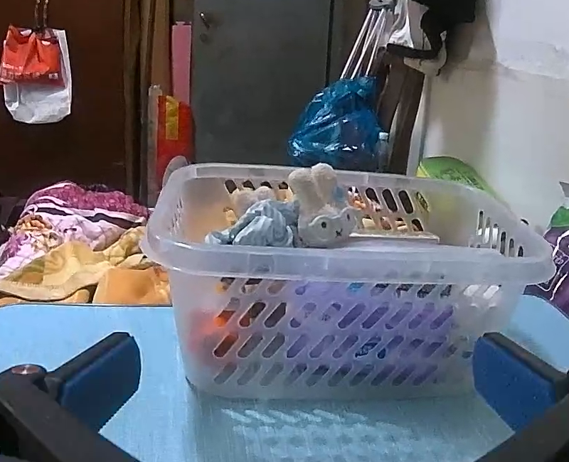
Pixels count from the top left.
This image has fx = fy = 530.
Length of the straight line joining the surface at (125, 88) and the surface at (120, 113) (m)? 0.115
Give the pixel coordinates of a light blue table. (305, 438)
Figure out the depth difference between the surface at (50, 84) and the closer surface at (515, 281)
(in m) 1.796
